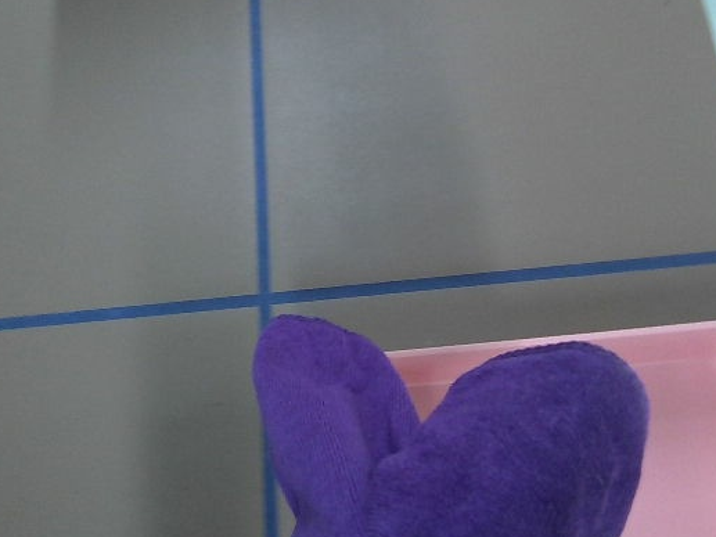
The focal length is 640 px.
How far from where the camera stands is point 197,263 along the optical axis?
51.9 cm

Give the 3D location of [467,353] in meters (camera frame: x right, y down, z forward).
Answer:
(0.068, 0.053, 0.399)

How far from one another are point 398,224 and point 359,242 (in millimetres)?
35

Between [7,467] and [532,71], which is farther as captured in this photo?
[532,71]

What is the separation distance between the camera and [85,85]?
0.572 meters

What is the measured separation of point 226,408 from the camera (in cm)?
48.6

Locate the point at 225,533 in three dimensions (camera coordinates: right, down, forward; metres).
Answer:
(-0.096, 0.192, 0.461)

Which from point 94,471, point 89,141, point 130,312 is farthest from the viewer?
point 89,141

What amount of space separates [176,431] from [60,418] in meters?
0.092

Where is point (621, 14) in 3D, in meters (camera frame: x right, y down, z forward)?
(0.234, -0.226, 0.576)

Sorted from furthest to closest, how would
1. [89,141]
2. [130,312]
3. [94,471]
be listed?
[89,141] → [130,312] → [94,471]

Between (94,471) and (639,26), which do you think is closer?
(94,471)

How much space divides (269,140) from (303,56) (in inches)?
3.48

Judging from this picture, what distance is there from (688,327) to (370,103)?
0.309 meters

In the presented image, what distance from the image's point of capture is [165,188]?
0.539 m

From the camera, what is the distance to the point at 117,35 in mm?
586

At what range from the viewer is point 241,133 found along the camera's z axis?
1.815ft

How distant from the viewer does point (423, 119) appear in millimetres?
553

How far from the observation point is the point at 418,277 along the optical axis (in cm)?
51.3

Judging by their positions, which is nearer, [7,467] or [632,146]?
[7,467]

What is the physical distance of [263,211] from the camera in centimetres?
53.2

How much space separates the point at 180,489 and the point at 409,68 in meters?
0.396

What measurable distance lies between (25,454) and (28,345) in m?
0.085
